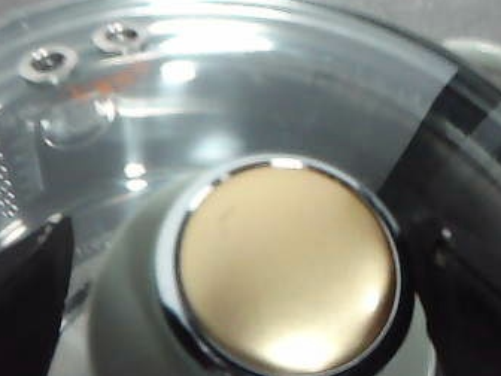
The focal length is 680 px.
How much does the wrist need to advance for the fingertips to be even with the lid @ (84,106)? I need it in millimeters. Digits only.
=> 86
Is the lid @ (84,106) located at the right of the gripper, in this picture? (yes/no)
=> no
